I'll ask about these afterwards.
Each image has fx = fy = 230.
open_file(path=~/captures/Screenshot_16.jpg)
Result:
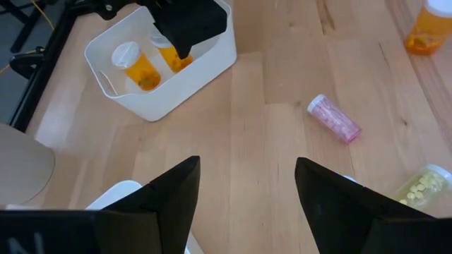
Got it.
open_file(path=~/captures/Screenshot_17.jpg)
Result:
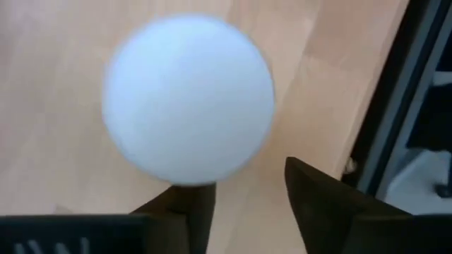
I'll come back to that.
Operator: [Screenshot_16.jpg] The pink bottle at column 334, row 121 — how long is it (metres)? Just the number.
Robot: 0.063
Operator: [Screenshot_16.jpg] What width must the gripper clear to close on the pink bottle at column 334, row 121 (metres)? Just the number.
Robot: 0.025
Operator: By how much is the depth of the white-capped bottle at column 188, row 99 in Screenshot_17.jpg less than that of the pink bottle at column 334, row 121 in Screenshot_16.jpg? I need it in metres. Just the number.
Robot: 0.211
